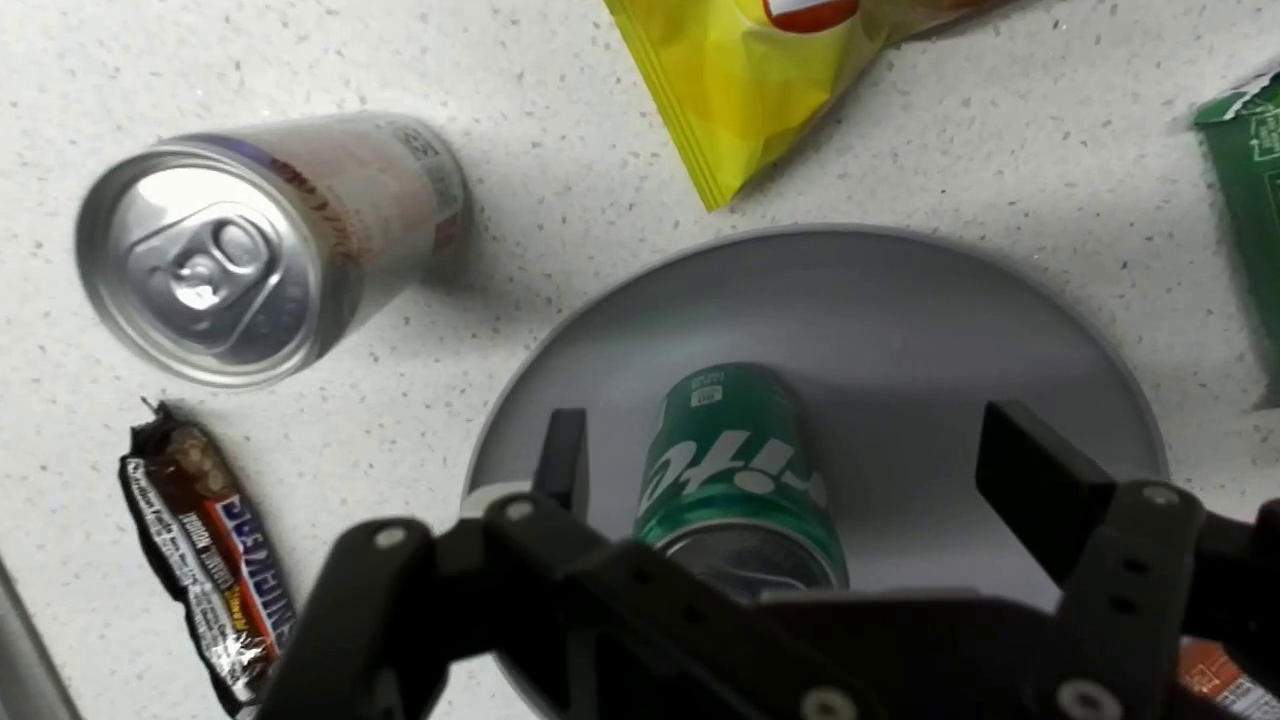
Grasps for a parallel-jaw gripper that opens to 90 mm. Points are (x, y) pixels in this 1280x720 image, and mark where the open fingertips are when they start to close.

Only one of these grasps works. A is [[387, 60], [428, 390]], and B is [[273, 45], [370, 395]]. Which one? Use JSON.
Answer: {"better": "B", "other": "slips"}

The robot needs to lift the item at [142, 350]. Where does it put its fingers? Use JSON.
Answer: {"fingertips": [[194, 90], [354, 377]]}

